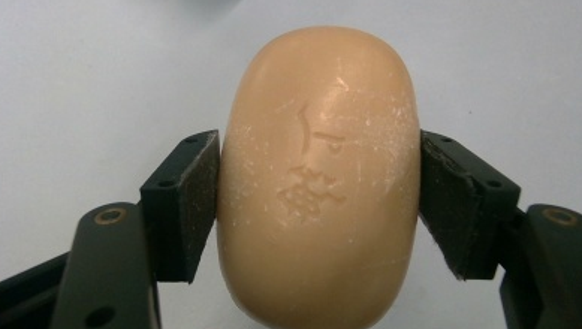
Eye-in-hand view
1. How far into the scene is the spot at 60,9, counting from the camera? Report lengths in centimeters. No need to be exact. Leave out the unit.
23
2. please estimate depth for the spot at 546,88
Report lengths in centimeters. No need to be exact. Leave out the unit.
19
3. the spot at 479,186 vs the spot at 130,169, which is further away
spot at 130,169
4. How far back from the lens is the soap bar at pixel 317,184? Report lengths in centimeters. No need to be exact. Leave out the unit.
8
